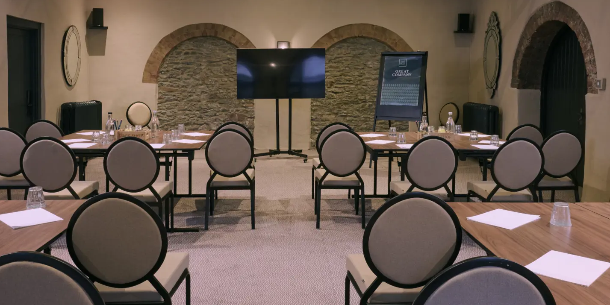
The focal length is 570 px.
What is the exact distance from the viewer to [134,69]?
32.1 feet

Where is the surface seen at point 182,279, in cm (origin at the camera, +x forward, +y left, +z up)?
(274, 59, -61)

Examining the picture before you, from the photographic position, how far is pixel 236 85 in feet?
33.3

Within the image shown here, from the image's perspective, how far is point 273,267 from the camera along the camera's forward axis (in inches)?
155

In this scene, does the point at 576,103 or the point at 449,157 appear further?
the point at 576,103

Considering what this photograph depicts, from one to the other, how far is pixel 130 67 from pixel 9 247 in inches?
316

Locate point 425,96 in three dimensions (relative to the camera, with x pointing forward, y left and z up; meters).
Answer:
(9.23, -1.96, 0.91)

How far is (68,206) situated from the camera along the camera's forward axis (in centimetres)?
290

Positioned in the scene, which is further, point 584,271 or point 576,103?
point 576,103

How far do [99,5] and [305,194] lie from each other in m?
5.61

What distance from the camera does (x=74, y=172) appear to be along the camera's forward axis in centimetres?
416

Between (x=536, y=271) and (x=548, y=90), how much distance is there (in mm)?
6503

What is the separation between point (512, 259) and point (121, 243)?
4.91 feet

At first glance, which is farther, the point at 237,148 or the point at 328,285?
the point at 237,148

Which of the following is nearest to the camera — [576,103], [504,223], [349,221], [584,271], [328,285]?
[584,271]

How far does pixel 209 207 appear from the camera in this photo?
5379mm

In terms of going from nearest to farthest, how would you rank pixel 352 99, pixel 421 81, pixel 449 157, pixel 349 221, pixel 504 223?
pixel 504 223 → pixel 449 157 → pixel 349 221 → pixel 421 81 → pixel 352 99

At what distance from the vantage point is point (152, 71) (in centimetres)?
980

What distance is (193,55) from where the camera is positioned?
9991 millimetres

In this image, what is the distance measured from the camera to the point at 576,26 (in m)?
6.24

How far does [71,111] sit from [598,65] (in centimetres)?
697

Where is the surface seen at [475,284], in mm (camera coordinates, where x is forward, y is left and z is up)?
(1414, -424, -328)

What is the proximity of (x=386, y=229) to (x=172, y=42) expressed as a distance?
8310mm
